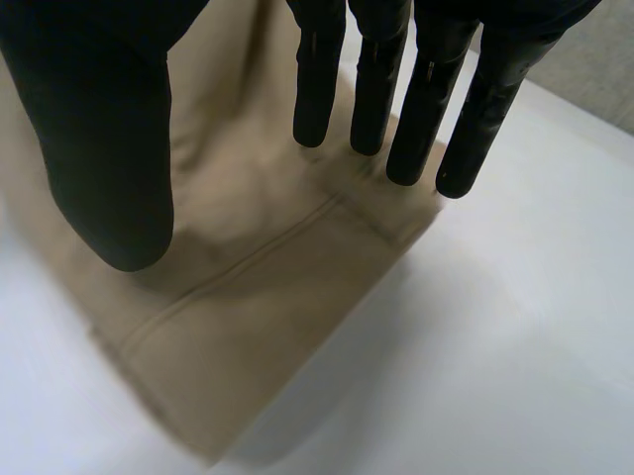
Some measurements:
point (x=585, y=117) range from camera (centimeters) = 61
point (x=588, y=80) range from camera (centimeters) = 63
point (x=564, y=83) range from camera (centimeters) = 66
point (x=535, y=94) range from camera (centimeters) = 64
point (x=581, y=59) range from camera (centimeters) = 63
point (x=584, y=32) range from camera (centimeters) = 62
